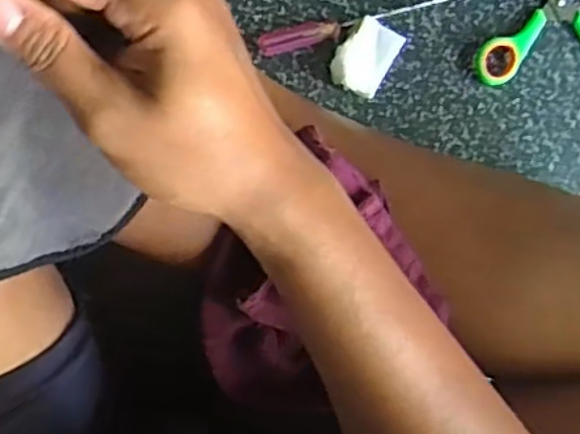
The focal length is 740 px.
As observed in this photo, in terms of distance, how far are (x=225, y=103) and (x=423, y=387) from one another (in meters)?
0.14

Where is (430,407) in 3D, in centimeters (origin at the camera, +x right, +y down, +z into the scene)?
(5.5, 7.6, 31.2)

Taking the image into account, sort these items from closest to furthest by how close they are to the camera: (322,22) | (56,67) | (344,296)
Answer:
(56,67) → (344,296) → (322,22)

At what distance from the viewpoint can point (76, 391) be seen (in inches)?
16.42

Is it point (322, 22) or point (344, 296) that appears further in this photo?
point (322, 22)

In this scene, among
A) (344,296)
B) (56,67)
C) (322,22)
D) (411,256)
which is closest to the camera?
(56,67)

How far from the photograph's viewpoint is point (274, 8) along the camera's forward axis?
1.760 feet

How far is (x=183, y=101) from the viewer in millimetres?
258

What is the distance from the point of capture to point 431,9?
0.56m

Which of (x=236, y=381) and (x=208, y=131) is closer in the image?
(x=208, y=131)

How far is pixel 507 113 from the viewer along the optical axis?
22.76 inches

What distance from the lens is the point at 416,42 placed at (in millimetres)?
559

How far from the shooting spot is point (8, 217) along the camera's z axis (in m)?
0.34

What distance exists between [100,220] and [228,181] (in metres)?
0.14

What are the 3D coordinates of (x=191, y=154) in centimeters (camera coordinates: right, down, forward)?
(-3.6, -2.3, 26.6)

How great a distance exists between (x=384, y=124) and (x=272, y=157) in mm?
294

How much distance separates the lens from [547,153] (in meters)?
0.59

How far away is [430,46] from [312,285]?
12.63 inches

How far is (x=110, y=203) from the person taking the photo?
1.264 feet

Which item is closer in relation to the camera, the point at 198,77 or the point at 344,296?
the point at 198,77

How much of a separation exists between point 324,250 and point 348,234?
16mm

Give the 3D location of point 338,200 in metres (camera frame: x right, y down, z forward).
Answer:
(0.019, -0.007, 0.306)

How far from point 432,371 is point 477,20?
33.3cm
